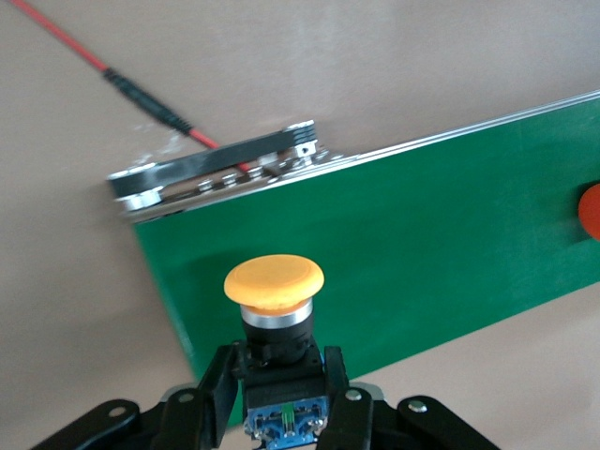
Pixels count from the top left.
Find the distance between pixel 561,409 and the camera. approximately 45.2 centimetres
How far does pixel 293,339 lie from the point of view of this shot? approximately 14.0 centimetres
Tell me how far into the scene pixel 329,372 sits, measured from the camera. approximately 13.4 centimetres
Say the depth of pixel 396,432. approximately 10.4 centimetres
Based on this photo, what's the distance between pixel 396,432 and pixel 453,222? approximately 16.9 centimetres
camera to pixel 453,222 distance pls approximately 24.3 centimetres
Pixel 225,373 and pixel 128,133: which is further from the camera? pixel 128,133
If I drew a straight line from pixel 225,373 to pixel 293,339, how long would it be? approximately 3.0 centimetres
